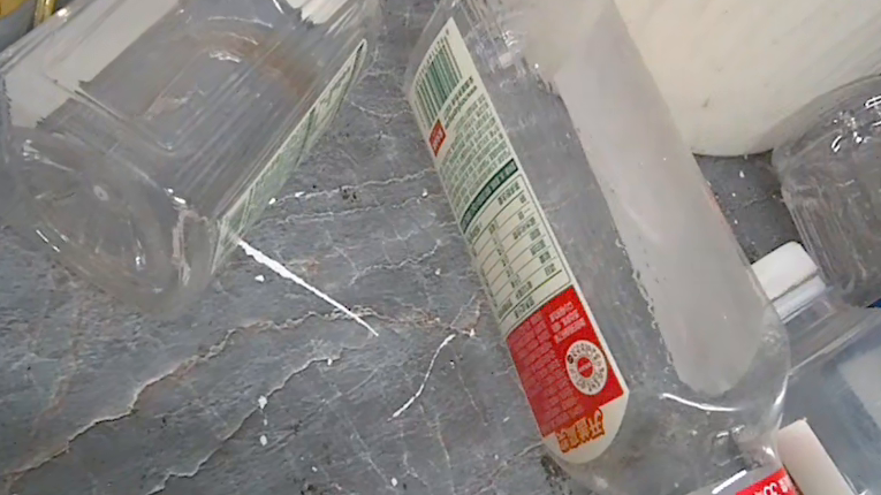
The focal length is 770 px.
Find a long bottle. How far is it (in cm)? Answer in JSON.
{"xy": [638, 324], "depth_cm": 19.1}
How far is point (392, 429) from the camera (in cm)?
21.9
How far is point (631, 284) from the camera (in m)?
0.20
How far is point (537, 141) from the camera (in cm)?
20.6
